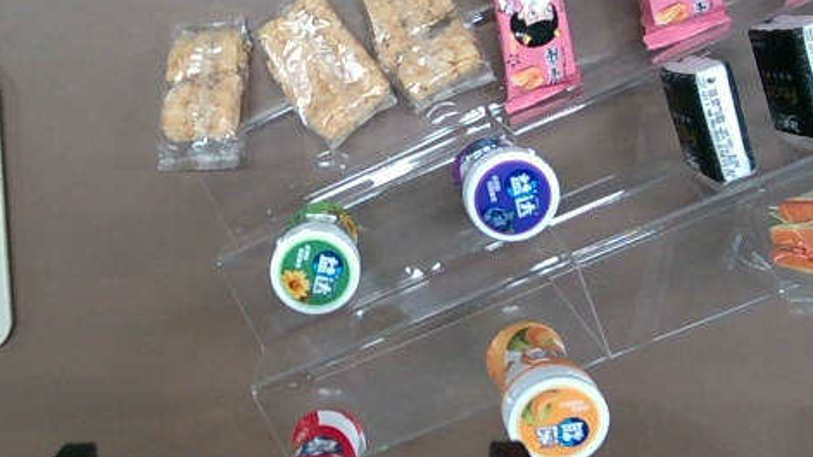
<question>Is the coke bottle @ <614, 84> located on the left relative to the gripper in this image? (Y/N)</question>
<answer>Can't see any coke bottle</answer>
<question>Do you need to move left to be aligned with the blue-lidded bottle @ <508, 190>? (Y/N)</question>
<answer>N</answer>
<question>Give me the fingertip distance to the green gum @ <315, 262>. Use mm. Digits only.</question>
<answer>251</answer>
